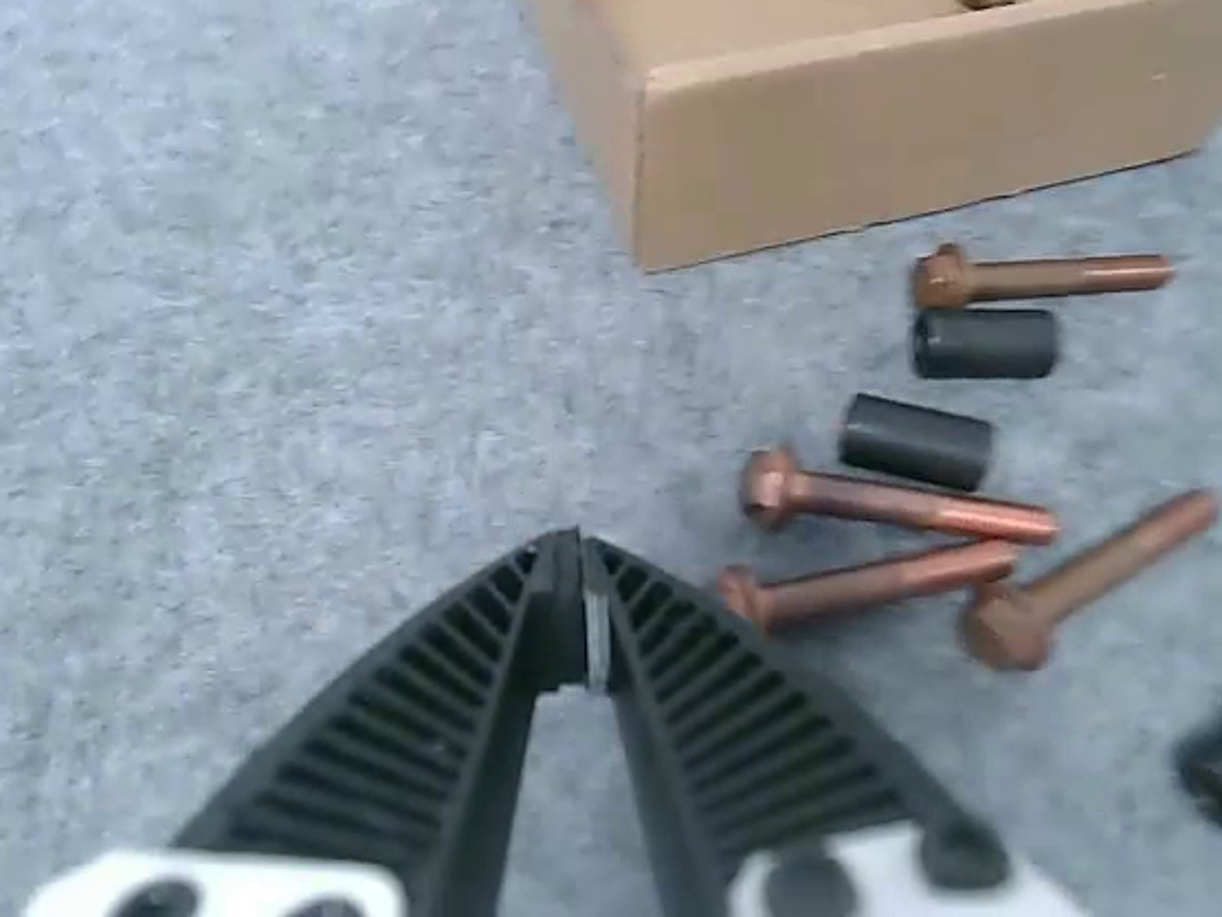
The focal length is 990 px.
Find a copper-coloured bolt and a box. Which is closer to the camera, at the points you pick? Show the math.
Copper-coloured bolt: at (946, 280), depth ≈ 26.3 cm
Box: at (774, 71), depth ≈ 22.8 cm
Depths: 22.8 < 26.3
Closer to the camera: box
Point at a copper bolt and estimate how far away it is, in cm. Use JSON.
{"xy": [1009, 621], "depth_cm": 21.5}
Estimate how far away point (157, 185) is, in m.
0.29
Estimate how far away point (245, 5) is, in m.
0.34
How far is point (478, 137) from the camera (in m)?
0.31
